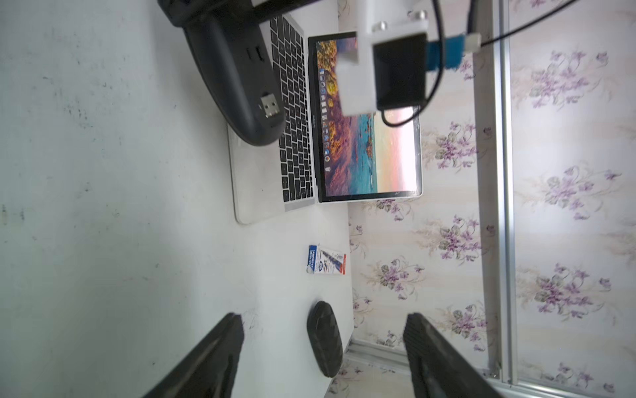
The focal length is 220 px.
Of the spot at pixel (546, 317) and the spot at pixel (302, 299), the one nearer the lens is the spot at pixel (302, 299).
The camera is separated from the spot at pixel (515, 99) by 0.527 m.
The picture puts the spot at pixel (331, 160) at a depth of 0.433 m.
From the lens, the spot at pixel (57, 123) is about 0.132 m away.
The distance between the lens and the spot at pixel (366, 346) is 0.684 m.
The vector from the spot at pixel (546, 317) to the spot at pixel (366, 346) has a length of 0.457 m.
